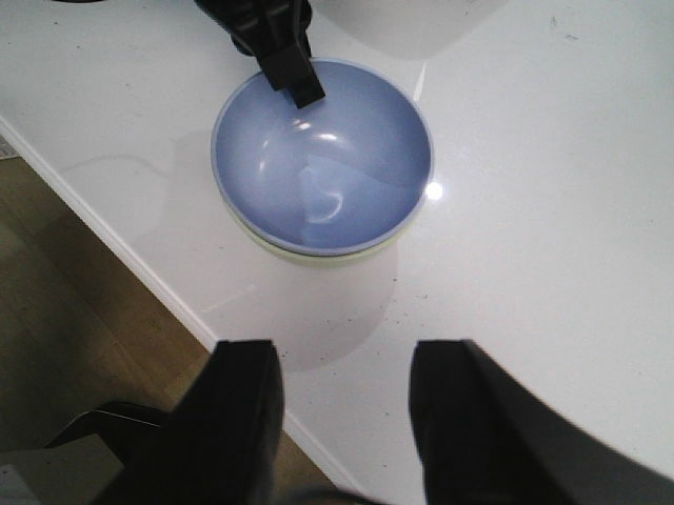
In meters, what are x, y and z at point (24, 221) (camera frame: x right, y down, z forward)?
(-0.698, -0.043, 1.184)

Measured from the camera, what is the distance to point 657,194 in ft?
1.284

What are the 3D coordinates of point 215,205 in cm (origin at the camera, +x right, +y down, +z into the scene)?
(-8.6, -2.5, 37.8)

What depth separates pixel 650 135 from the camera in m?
0.415

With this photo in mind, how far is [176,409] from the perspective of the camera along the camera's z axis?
0.087 meters

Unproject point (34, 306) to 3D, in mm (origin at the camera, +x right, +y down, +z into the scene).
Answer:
(-629, 139, 1099)

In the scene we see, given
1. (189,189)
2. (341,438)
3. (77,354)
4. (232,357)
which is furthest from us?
(77,354)

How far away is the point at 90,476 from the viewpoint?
73.3 centimetres

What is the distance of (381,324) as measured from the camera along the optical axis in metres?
0.343

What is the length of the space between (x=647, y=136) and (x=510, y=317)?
0.198 metres

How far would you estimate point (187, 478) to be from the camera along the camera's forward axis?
73 mm

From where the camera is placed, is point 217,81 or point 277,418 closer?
point 277,418

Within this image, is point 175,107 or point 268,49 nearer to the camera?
point 268,49

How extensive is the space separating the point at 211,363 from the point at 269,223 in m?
0.243

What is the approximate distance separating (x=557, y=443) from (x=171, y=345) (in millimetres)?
1073

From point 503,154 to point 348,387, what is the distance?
216 millimetres

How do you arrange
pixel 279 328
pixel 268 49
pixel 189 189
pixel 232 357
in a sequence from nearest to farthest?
1. pixel 232 357
2. pixel 268 49
3. pixel 279 328
4. pixel 189 189

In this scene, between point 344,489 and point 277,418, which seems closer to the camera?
point 277,418

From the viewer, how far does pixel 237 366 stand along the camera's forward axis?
0.318 ft

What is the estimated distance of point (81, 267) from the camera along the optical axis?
1138 millimetres

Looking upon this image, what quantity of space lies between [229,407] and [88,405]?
3.521ft

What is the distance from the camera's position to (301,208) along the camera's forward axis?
1.186 ft
